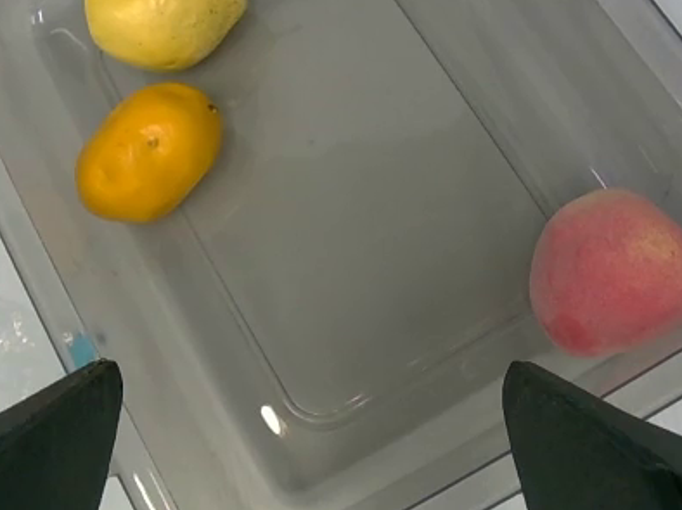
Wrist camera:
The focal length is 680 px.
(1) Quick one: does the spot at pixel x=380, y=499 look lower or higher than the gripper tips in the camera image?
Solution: The spot at pixel x=380, y=499 is lower in the camera image.
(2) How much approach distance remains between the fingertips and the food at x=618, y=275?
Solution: 10.7 centimetres along the approach axis.
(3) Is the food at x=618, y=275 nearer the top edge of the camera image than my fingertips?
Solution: Yes.
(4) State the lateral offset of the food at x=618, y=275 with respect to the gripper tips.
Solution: 13.0 centimetres right, approximately.
